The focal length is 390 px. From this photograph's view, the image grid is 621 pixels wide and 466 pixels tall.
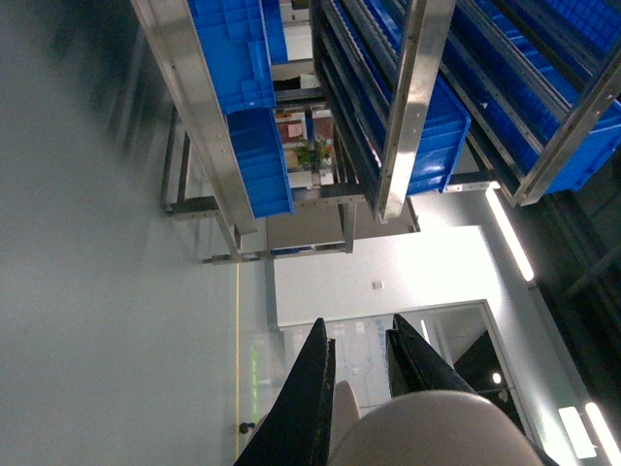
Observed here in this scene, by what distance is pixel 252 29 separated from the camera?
2.988ft

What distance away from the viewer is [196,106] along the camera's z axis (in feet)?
3.311

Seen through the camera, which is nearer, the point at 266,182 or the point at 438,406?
the point at 438,406

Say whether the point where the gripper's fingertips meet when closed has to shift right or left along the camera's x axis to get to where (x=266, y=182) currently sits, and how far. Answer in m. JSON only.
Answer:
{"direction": "left", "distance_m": 0.198}

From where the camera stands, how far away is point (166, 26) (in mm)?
825

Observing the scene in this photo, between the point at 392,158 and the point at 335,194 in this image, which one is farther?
the point at 335,194

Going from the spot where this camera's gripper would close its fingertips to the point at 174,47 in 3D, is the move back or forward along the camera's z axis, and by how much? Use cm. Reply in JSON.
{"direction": "forward", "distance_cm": 76.5}

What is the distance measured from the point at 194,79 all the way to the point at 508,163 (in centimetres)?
126.3

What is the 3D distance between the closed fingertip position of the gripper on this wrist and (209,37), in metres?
0.991

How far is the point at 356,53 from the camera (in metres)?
1.555

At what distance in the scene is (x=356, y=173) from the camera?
165.9 centimetres

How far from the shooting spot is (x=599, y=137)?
133.4cm

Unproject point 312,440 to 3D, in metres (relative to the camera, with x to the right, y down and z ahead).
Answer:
(-0.001, 0.032, 0.063)

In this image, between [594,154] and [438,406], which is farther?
[594,154]

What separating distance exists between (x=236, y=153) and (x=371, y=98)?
552mm

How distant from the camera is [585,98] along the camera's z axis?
44.45 inches

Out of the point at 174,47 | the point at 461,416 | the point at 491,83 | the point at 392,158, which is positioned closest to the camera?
the point at 461,416

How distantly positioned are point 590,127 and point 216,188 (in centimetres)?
122.7

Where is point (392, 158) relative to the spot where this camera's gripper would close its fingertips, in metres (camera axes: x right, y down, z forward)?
(0.224, -0.289, 1.145)

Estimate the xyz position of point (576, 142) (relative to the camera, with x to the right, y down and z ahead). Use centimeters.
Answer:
(86.1, -33.4, 129.2)

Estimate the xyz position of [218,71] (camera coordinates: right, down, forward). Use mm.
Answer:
(-258, -436, 988)

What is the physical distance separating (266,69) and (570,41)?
0.987 meters

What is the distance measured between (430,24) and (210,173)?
28.92 inches

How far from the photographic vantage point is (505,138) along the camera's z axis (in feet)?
5.297

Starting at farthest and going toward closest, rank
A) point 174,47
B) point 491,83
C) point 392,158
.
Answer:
point 491,83 → point 392,158 → point 174,47

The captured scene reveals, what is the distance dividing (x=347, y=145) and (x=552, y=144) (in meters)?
0.776

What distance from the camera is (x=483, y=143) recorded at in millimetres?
1693
